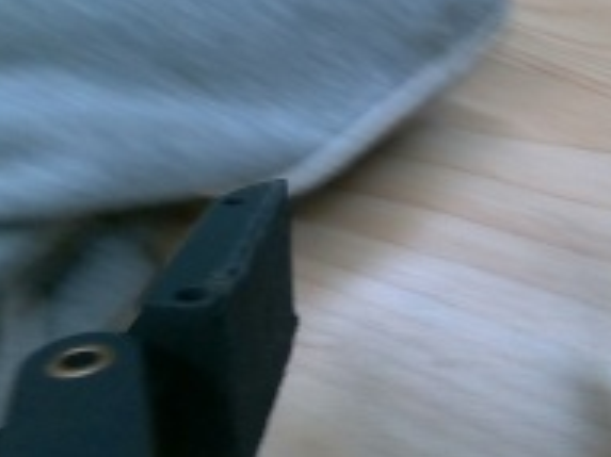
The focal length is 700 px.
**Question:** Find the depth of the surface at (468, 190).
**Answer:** About 13.8 cm.

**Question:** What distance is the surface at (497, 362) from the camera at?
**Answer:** About 11.7 cm.

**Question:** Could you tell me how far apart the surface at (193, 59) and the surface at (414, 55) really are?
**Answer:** About 4.1 cm.

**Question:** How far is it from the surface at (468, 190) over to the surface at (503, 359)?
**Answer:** About 3.7 cm.

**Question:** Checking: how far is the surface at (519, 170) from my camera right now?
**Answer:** About 13.8 cm.

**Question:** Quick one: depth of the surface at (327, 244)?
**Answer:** About 13.7 cm.

